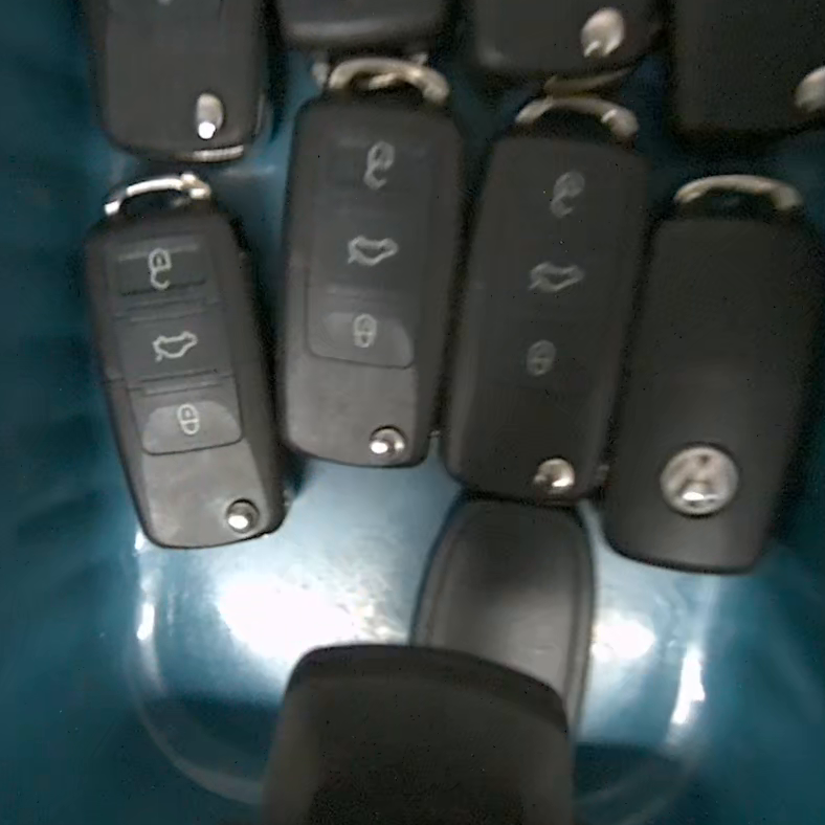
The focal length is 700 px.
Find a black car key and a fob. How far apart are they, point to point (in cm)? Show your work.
Black car key: at (162, 262), depth ~ 13.5 cm
Fob: at (560, 219), depth ~ 12.6 cm
Gap across the image ~ 7.5 cm
Depth gap = 13.5 - 12.6 = 0.9 cm
Straight-line distance = sqrt(gap across the image**2 + depth gap**2) = sqrt(7.5**2 + 0.9**2) = 7.6 cm
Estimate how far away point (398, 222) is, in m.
0.13
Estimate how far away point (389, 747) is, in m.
0.08
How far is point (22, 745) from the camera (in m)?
0.14
